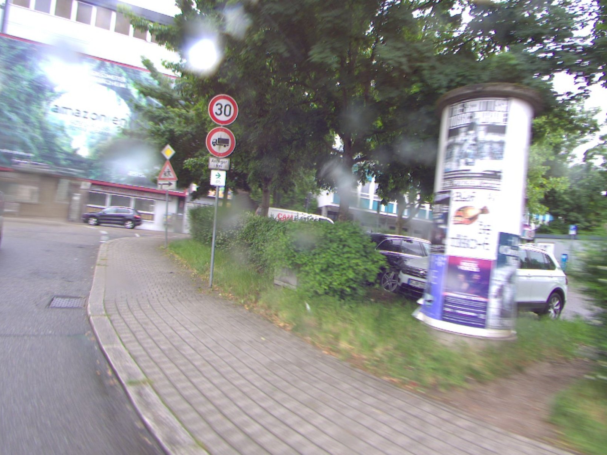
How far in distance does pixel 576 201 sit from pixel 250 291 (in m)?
35.6

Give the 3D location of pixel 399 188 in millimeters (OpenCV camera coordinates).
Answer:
(2394, -923, 9201)

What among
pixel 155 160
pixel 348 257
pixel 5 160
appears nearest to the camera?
pixel 348 257

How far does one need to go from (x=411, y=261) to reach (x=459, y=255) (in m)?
2.94

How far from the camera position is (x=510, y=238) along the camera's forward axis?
183 inches

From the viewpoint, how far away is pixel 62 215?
99.2 ft

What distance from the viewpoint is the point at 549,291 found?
7.95m

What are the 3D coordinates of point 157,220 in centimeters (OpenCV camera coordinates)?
(-1305, -59, 3424)

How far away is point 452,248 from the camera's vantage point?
192 inches

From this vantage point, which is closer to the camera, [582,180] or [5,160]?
[5,160]

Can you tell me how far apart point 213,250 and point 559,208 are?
37.6 metres

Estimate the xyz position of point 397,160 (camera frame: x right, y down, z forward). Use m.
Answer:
(2.19, -1.48, 8.60)

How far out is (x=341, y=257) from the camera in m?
6.23

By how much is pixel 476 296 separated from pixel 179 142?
1448cm

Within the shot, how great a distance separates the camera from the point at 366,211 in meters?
39.6

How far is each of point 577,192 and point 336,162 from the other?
32.4m

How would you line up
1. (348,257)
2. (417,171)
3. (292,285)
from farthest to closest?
(417,171) → (292,285) → (348,257)

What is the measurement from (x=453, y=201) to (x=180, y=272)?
6.77 metres

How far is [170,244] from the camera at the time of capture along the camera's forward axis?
1552cm

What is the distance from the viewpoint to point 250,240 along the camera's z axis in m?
10.4

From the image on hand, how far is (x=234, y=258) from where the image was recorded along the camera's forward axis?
11160mm

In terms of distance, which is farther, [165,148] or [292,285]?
[165,148]

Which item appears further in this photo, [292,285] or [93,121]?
[93,121]
